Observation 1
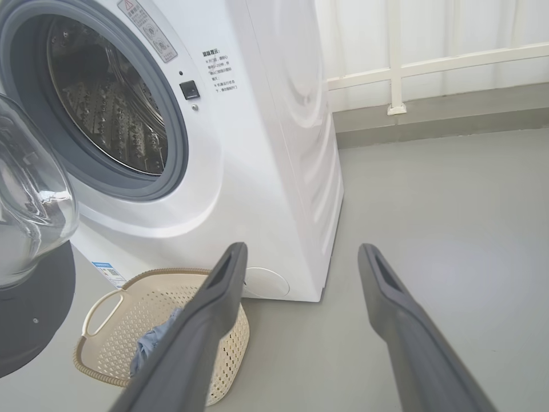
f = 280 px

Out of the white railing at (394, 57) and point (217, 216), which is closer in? The nearer to the camera, of the white railing at (394, 57) and point (217, 216), is point (217, 216).
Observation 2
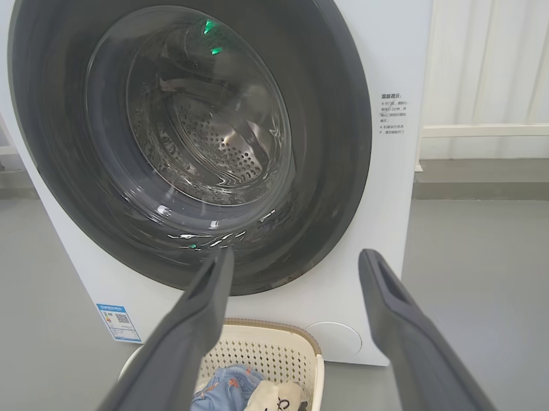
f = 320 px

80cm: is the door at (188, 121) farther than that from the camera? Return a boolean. false
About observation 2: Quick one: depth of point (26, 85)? Point (26, 85) sits 43.1cm from the camera.
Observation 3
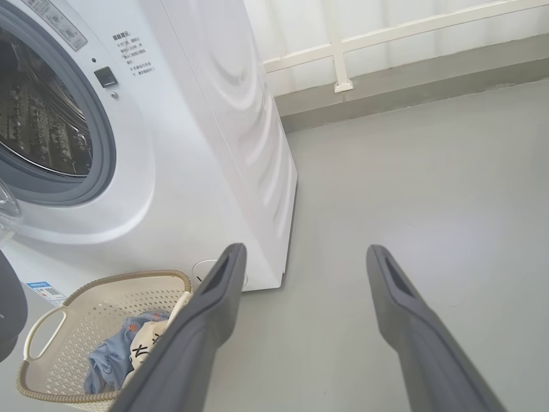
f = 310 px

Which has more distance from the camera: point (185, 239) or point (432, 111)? Depth comparison of point (432, 111) and point (185, 239): the farther is point (432, 111).
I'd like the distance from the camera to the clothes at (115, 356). The clothes at (115, 356) lie at roughly 53.9cm from the camera.
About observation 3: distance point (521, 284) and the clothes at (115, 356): The clothes at (115, 356) lie at a distance from point (521, 284) of about 72.4cm.
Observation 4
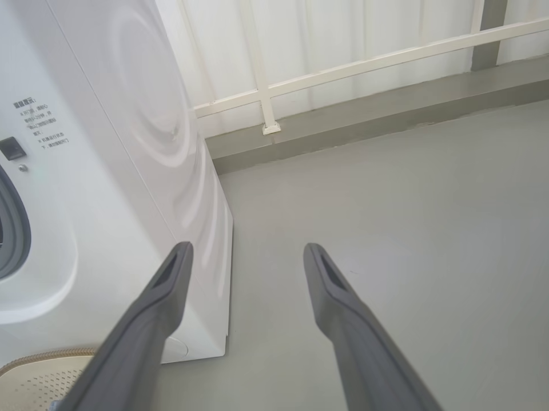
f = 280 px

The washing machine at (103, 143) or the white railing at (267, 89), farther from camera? Between the washing machine at (103, 143) and the white railing at (267, 89), the one lying at greater depth is the white railing.
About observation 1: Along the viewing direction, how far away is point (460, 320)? The camera sees point (460, 320) at a depth of 48.1cm.
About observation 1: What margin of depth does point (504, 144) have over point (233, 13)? From the camera, point (504, 144) is more distant than point (233, 13) by 56.9cm.
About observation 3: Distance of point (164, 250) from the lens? From the lens, point (164, 250) is about 58.6cm away.
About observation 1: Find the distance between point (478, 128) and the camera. Measured from the camera, point (478, 128) is 98.3cm away.
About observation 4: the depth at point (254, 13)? The distance between the camera and point (254, 13) comes out to 103.2cm.
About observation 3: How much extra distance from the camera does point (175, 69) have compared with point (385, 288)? The distance from the camera to point (175, 69) exceeds that to point (385, 288) by 30.4cm.
